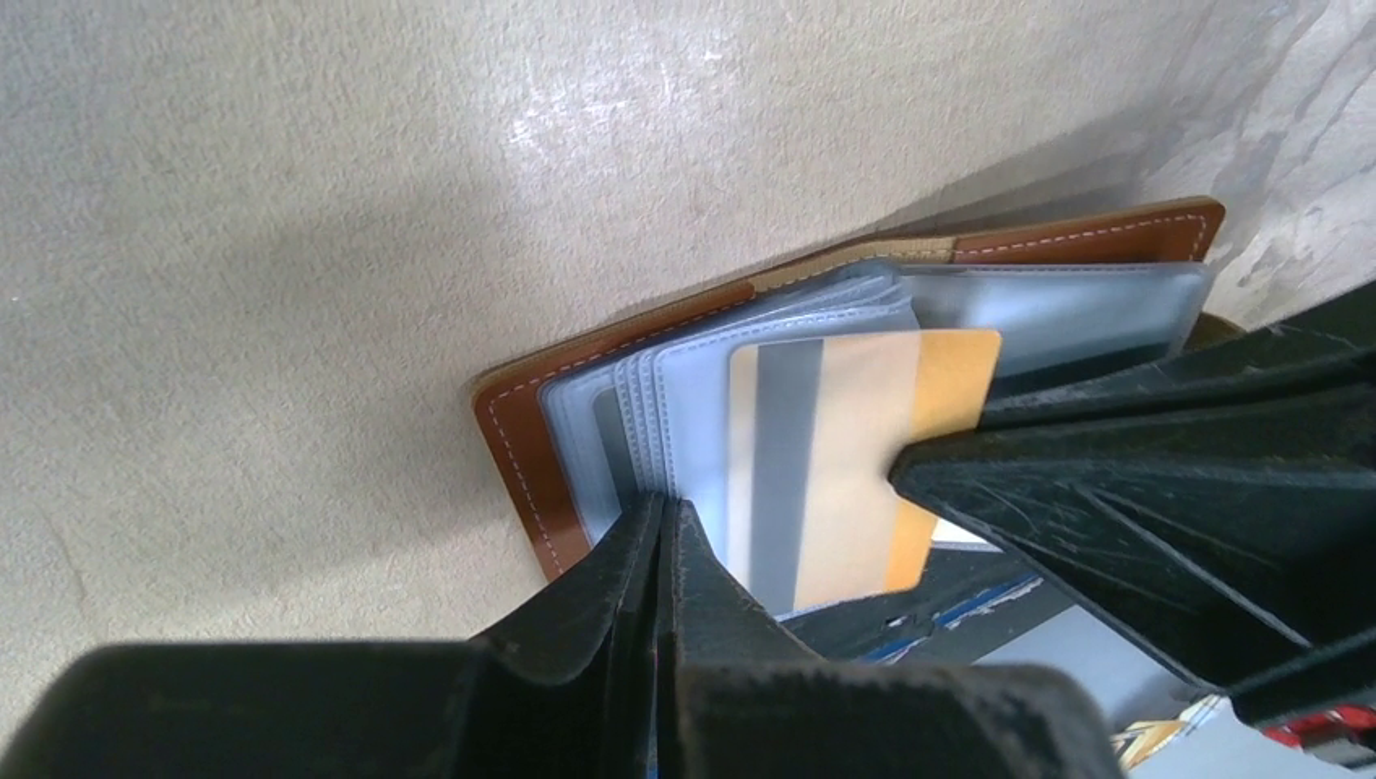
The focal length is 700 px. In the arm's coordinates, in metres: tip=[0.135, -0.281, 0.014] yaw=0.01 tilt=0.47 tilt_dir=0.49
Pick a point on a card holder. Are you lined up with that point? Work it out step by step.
Card holder: at (1154, 234)
Spot straight below the gripper: (641, 475)
Gap right in the picture ~ 0.103 m
Gap up in the picture ~ 0.051 m
Picture right, in the arm's axes = (cos(yaw), sin(yaw)) = (cos(0.01), sin(0.01)) = (1.000, 0.010)
Picture up, in the arm's axes = (-sin(yaw), cos(yaw)) = (-0.010, 1.000)
Move = gap right * picture right + gap up * picture up = 0.103 * (1.000, 0.010) + 0.051 * (-0.010, 1.000) = (0.102, 0.052) m
Goal = tip + move = (0.135, -0.281) + (0.102, 0.052) = (0.237, -0.229) m
Length of the move = sqrt(0.102**2 + 0.052**2) = 0.114 m
Lined up (within 0.02 m)? 0.114 >= 0.02, so no
